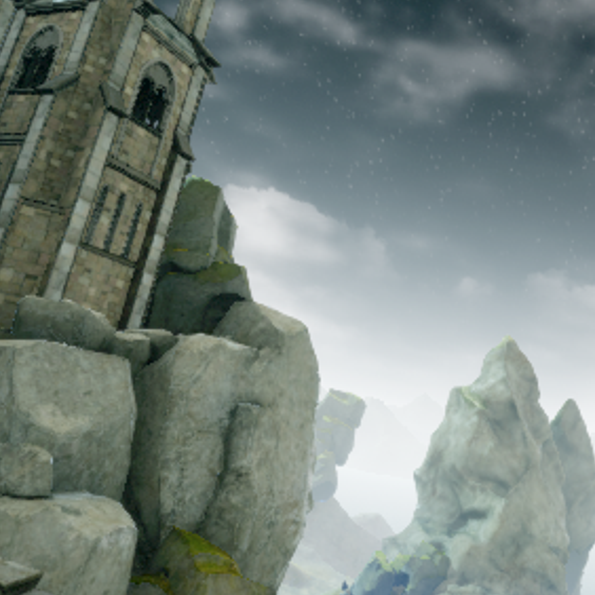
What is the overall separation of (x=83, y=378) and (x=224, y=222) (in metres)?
14.1

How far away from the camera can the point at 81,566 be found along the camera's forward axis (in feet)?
64.8

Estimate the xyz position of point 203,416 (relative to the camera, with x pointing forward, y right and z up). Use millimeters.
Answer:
(26283, -3099, -4154)

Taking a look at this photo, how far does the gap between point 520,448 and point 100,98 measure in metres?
56.0

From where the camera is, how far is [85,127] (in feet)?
90.3

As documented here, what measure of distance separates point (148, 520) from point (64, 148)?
13.9 meters

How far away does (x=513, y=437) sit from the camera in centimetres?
6933

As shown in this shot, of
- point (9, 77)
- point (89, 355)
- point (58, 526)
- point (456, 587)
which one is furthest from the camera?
point (456, 587)

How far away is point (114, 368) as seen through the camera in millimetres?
24520

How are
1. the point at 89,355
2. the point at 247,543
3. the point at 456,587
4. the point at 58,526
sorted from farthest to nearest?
the point at 456,587, the point at 247,543, the point at 89,355, the point at 58,526

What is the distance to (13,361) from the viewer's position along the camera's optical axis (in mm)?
22830

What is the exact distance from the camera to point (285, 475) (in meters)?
28.8

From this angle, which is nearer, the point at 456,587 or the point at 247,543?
the point at 247,543

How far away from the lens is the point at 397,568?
6424cm

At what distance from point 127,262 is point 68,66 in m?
8.11

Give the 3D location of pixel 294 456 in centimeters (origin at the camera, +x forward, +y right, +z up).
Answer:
(2946, 18, -643)

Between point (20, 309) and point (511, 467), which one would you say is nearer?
point (20, 309)

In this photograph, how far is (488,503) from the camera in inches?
2605

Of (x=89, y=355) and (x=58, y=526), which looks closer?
(x=58, y=526)

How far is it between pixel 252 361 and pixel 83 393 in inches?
280

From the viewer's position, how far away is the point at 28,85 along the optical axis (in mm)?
31974

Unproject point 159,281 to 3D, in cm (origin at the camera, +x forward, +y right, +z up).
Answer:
(3291, -600, 94)

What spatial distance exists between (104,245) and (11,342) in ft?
20.3
